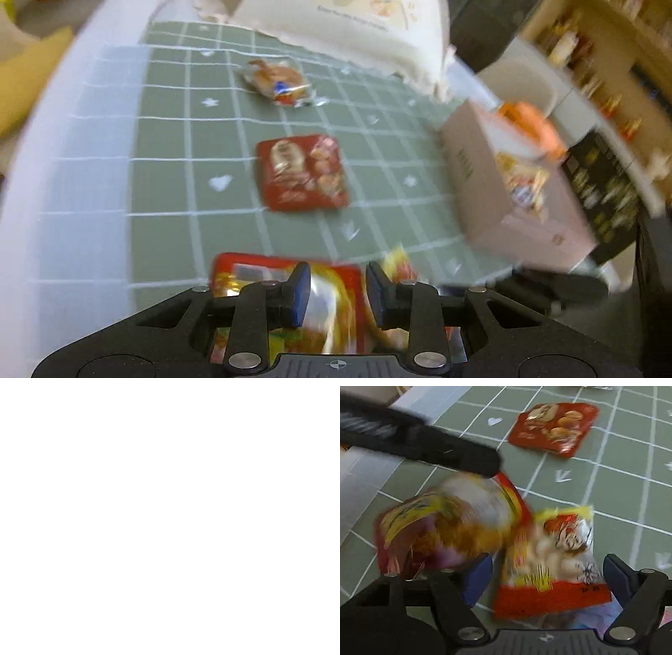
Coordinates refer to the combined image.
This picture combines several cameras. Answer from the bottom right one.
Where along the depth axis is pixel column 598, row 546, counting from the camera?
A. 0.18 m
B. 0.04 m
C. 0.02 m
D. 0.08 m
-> A
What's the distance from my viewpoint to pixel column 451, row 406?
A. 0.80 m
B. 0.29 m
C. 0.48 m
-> B
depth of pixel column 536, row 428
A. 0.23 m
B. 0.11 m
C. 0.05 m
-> A
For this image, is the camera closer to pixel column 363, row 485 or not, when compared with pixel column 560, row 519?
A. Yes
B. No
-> B
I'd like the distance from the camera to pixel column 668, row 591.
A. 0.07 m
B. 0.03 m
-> A
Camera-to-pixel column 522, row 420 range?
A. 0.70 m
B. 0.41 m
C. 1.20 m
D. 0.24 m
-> D
